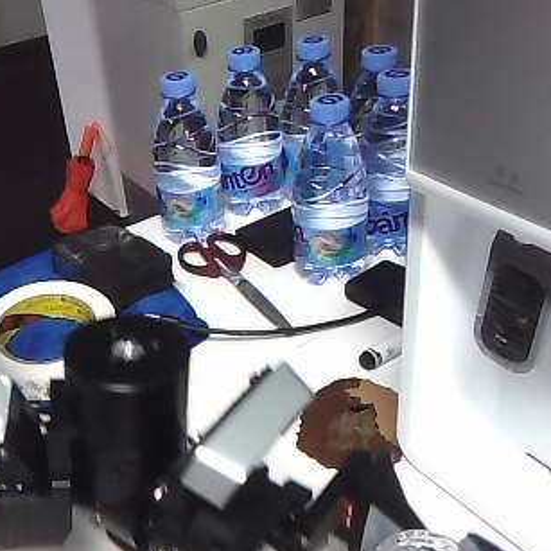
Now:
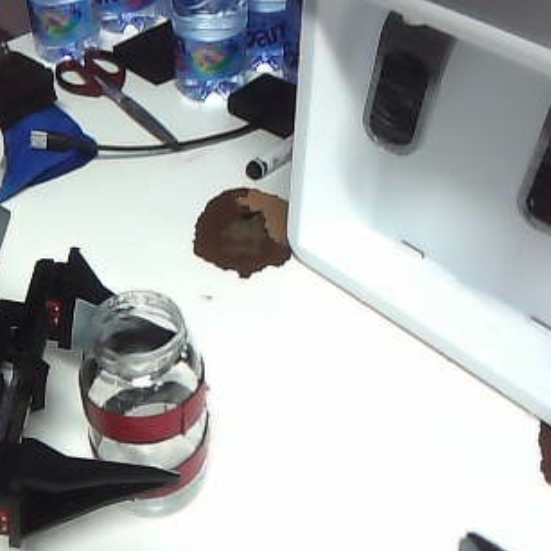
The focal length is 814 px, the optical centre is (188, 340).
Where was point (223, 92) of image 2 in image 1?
[342, 277]
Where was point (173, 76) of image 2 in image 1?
[291, 260]
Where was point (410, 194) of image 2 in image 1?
[532, 407]
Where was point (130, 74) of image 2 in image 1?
[250, 256]
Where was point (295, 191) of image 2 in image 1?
[404, 392]
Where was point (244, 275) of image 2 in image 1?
hidden
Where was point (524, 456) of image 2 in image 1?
out of view
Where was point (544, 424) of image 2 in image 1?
out of view
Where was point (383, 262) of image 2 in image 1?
[503, 476]
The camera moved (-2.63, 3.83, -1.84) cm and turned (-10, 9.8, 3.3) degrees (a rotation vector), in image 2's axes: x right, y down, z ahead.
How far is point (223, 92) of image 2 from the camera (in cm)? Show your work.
Match in image 1: (342, 277)
Lens distortion: small
Corrected for the turn = (342, 277) rotated by (10, -9.8, -3.3) degrees = (195, 128)
Parallax in y = 128 - 92 = 36 px
Pixels from centre = 128 - 340 = -212 px
Depth = (focal length * move down - pixels from centre * move ahead) / parallax = (814 * 3.83 - (-212) * (-1.84)) / 36 = (3117.62 - 390.08) / 36 = 2727.54 / 36 = 75.8 cm
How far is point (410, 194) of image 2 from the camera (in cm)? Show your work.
Match in image 1: (532, 407)
Lens distortion: small
Corrected for the turn = (532, 407) rotated by (10, -9.8, -3.3) degrees = (377, 249)
Parallax in y = 249 - 194 = 55 px
Pixels from centre = 249 - 340 = -91 px
Depth = (focal length * move down - pixels from centre * move ahead) / parallax = (814 * 3.83 - (-91) * (-1.84)) / 55 = (3117.62 - 167.44) / 55 = 2950.18 / 55 = 53.6 cm
